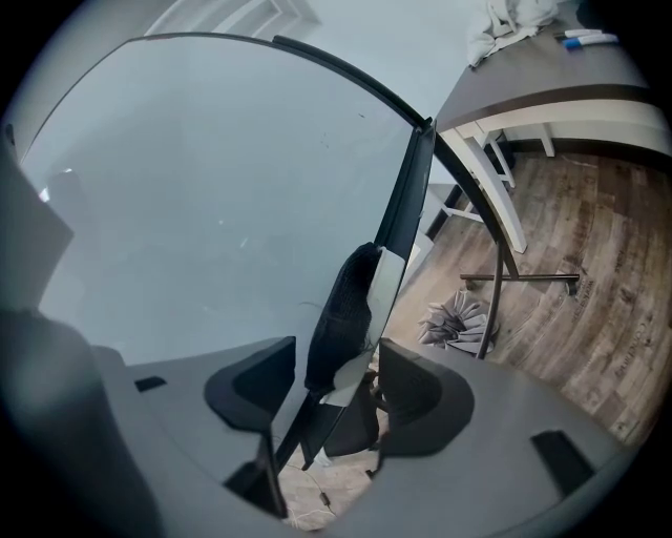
From this vantage point, how far off is pixel (378, 169) (centimetres)?
17.5
From this vantage point, how far off is the whiteboard at pixel (211, 210) (centimetres)?
11.1
From this vantage point, how far off is pixel (448, 280) (centimetres)?
81.4
From this vantage point, how far off is pixel (389, 154) (centimetres)?
18.4
From this vantage point, how far off is pixel (416, 286) (centimetres)?
101.7
